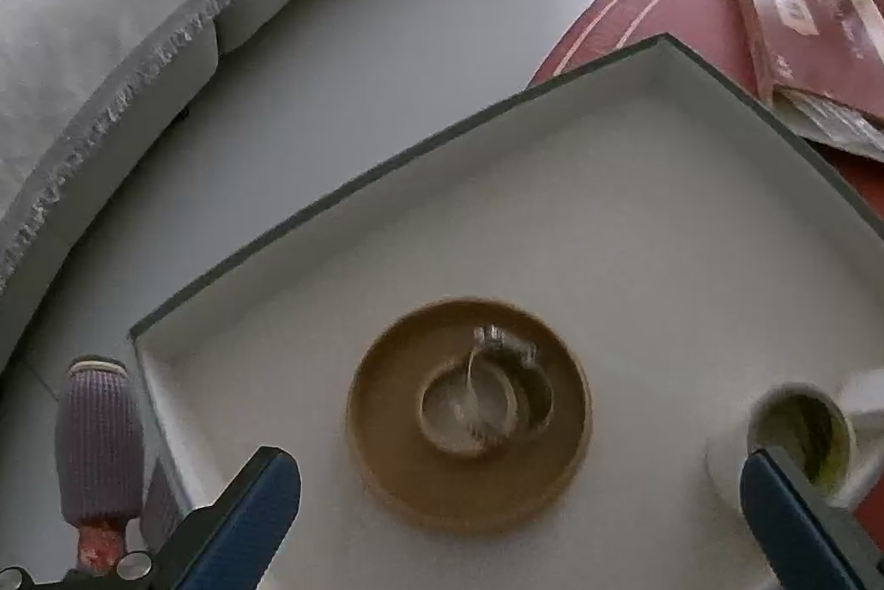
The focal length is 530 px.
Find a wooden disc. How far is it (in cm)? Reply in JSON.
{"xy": [515, 481], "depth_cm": 16.7}
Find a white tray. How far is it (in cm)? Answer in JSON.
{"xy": [634, 202], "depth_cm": 23.0}
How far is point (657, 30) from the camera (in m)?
0.296
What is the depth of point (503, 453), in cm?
16.9
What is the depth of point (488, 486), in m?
0.166
